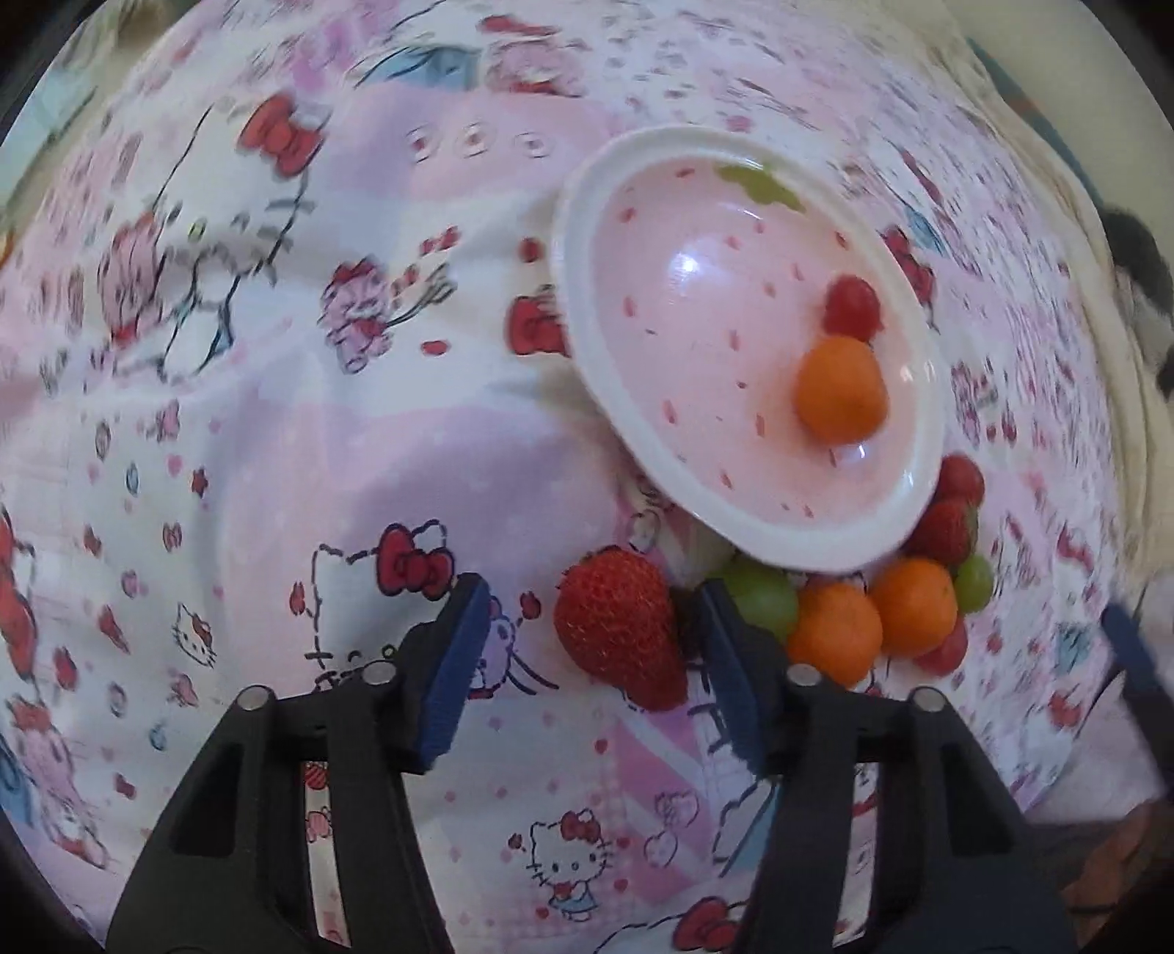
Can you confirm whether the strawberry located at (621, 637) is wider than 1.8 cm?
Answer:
Yes
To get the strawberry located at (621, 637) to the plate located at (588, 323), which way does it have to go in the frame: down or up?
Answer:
up
